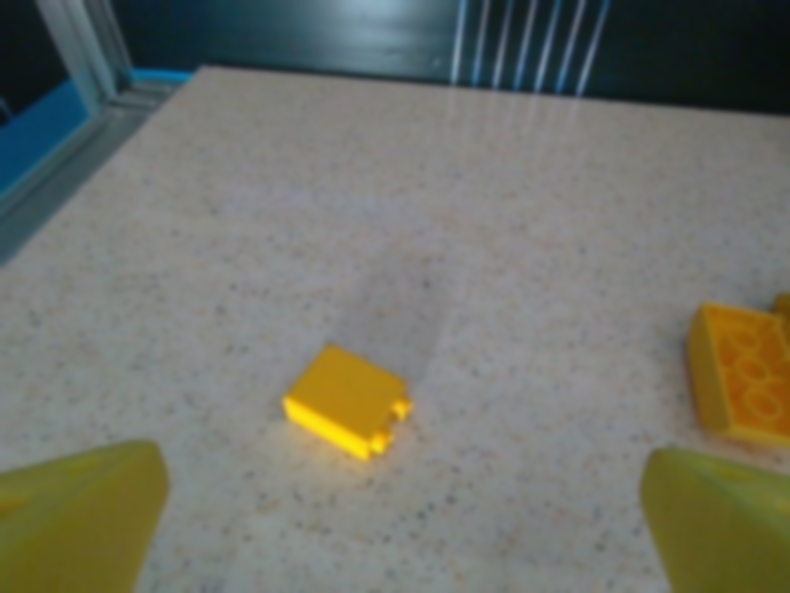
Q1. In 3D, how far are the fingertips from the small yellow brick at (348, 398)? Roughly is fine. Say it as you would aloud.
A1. nine centimetres

